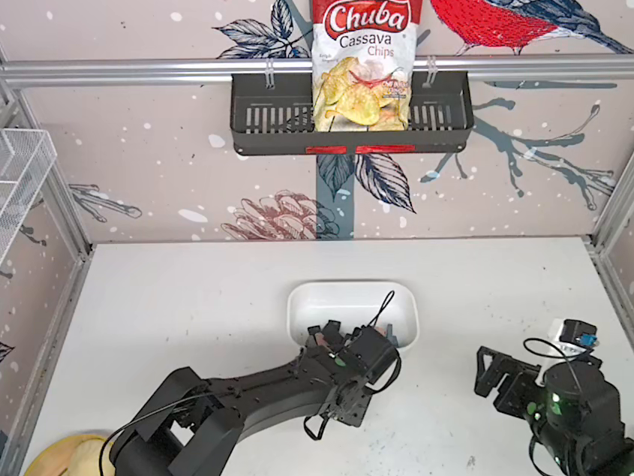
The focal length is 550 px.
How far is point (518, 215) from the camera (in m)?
1.240
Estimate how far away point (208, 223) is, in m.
1.254
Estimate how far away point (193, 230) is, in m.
1.257
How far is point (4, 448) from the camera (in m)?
0.974
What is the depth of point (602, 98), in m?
1.046
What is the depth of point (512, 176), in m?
1.181
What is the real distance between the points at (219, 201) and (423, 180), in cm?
44.9
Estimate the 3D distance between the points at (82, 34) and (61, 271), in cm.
53.0
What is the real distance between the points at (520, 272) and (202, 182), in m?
0.716
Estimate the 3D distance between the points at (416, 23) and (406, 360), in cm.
58.1
